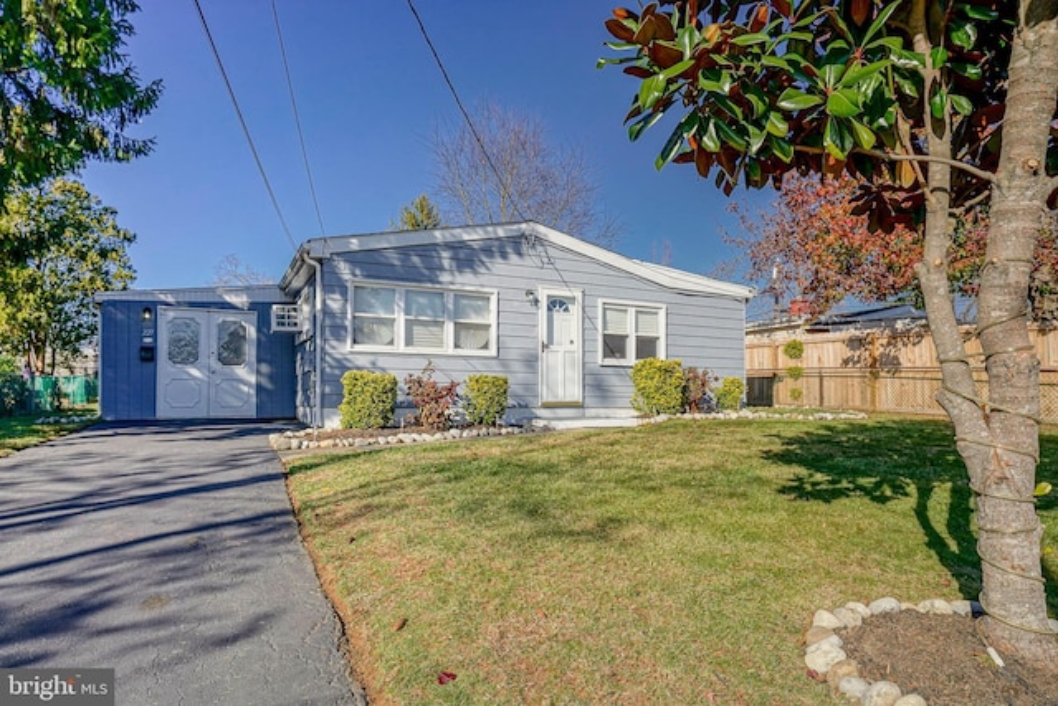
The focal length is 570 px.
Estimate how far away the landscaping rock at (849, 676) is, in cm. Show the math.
Edge pixels: (837, 661), (859, 697)
Actual size ≈ 14.8 cm
Size in pixels = √((859 - 837)² + (697 - 661)²) = 42 px
Depth = focal length × actual size / size in pixels = 570 × 14.8 / 42 = 200.9 cm
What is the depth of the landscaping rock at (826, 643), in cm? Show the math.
Edge pixels: (807, 647), (842, 643)
Actual size ≈ 13.4 cm
Size in pixels = √((842 - 807)² + (647 - 643)²) = 35 px
Depth = focal length × actual size / size in pixels = 570 × 13.4 / 35 = 218.2 cm
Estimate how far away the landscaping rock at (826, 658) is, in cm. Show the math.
Edge pixels: (806, 665), (846, 654)
Actual size ≈ 15.1 cm
Size in pixels = √((846 - 806)² + (665 - 654)²) = 41 px
Depth = focal length × actual size / size in pixels = 570 × 15.1 / 41 = 209.9 cm
